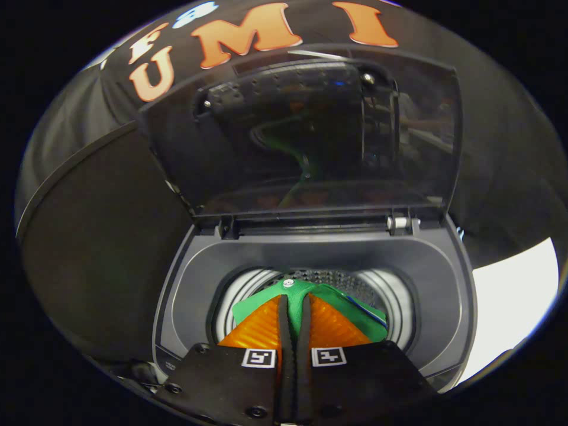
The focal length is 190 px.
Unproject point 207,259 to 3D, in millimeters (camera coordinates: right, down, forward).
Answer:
(-106, 72, 246)

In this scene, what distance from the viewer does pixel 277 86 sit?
0.16m

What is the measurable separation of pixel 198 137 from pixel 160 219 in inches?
6.17

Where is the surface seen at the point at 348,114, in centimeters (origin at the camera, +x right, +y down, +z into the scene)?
(6.5, -11.9, 16.9)

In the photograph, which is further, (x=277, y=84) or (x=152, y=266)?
(x=152, y=266)

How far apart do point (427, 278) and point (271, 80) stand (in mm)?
307

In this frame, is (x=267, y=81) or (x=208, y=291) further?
(x=208, y=291)

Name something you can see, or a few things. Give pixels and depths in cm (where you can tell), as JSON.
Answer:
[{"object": "green garment", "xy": [349, 307]}, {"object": "top-loading washing machine", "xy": [432, 278], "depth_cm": 16.0}]

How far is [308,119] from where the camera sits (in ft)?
0.60

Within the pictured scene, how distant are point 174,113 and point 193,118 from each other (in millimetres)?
33

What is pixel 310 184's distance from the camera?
0.24 metres

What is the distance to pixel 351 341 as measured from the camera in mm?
73

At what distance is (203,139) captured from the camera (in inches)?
8.41

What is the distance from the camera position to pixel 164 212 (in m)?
0.27

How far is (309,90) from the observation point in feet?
0.52

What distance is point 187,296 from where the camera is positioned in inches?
8.26

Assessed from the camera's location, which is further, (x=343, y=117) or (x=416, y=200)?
(x=416, y=200)

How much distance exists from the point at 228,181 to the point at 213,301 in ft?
0.64
